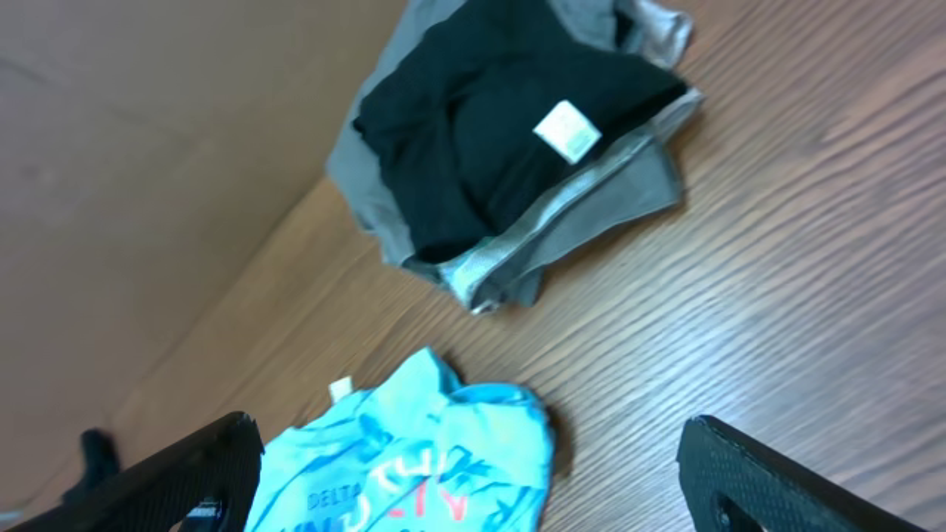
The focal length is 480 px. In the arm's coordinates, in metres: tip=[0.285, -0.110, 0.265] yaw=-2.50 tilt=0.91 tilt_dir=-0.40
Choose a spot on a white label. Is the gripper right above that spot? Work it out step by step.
White label: at (566, 130)
Spot straight below the gripper: (695, 429)
Gap right in the image ≈ -0.039 m
Gap up in the image ≈ 0.185 m
Image right, in the arm's axes = (cos(yaw), sin(yaw)) = (cos(-2.50), sin(-2.50)) = (-0.801, -0.598)
Image up, in the arm's axes = (-sin(yaw), cos(yaw)) = (0.598, -0.801)
Move = gap right · image right + gap up · image up = -0.039 · (-0.801, -0.598) + 0.185 · (0.598, -0.801) = (0.142, -0.125) m
Target = tip + move = (0.285, -0.110) + (0.142, -0.125) = (0.427, -0.235) m
Distance to move = √(0.142² + (-0.125)²) = 0.189 m
Lined up (within 0.02 m)? 0.189 ≥ 0.02, so no
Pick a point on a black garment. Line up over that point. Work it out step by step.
Black garment: at (497, 64)
Spot straight below the gripper: (695, 429)
Gap right in the image ≈ -0.092 m
Gap up in the image ≈ 0.266 m
Image right, in the arm's axes = (cos(yaw), sin(yaw)) = (cos(-2.50), sin(-2.50)) = (-0.801, -0.598)
Image up, in the arm's axes = (-sin(yaw), cos(yaw)) = (0.598, -0.801)
Move = gap right · image right + gap up · image up = -0.092 · (-0.801, -0.598) + 0.266 · (0.598, -0.801) = (0.233, -0.158) m
Target = tip + move = (0.285, -0.110) + (0.233, -0.158) = (0.518, -0.268) m
Distance to move = √(0.233² + (-0.158)²) = 0.282 m
Lined up before the move (within 0.02 m)? 0.282 ≥ 0.02, so no
